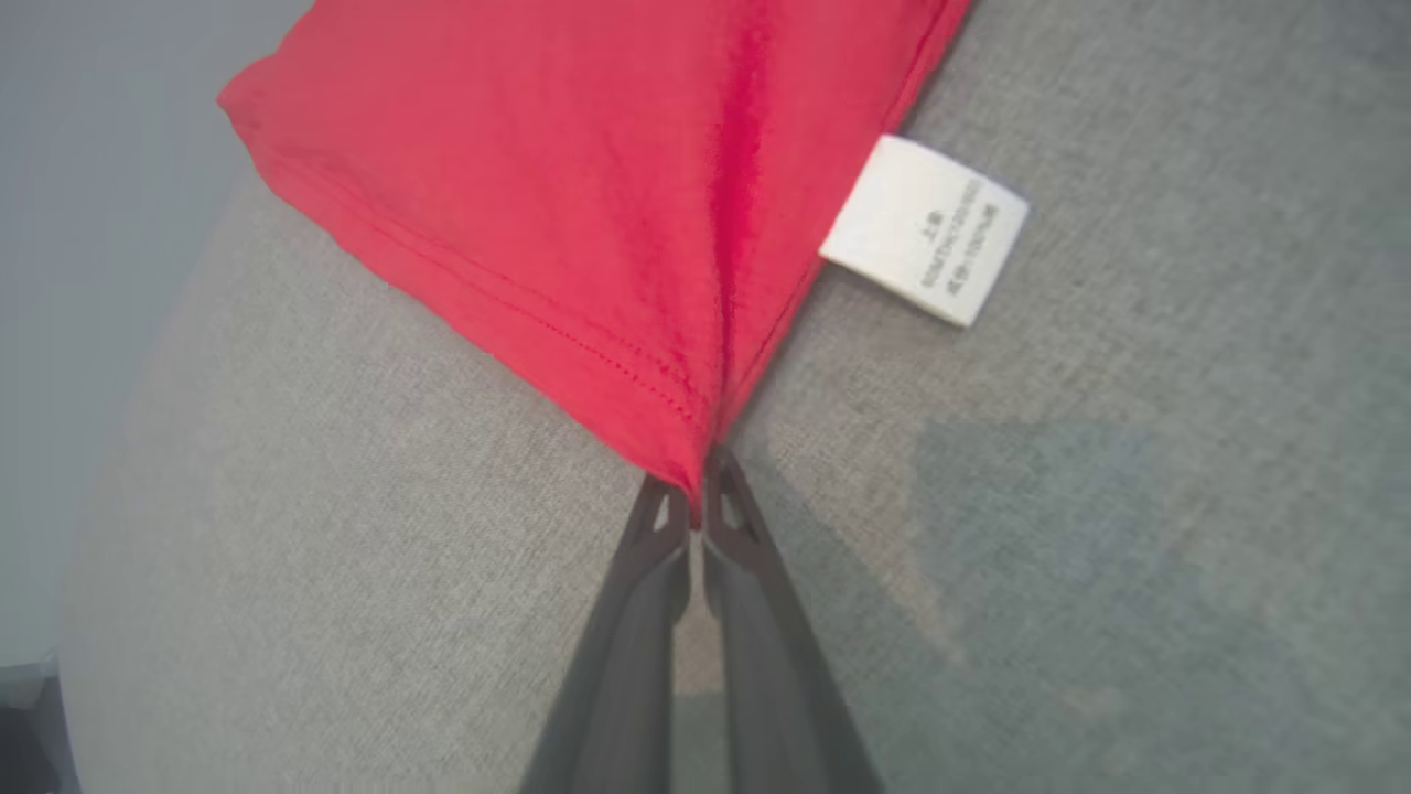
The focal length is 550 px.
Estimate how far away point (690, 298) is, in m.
0.114
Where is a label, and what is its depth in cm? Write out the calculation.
Pixel: (923, 229)
Opposite edges: (853, 190), (1002, 268)
Size in pixels = √((1002 − 853)² + (268 − 190)²) = 168 px
Real size ≈ 3.0 cm
Distance from the camera = focal length × real size / size in pixels = 550 × 3.0 / 168 = 9.8 cm
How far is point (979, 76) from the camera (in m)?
0.115
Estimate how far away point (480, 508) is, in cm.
14.3
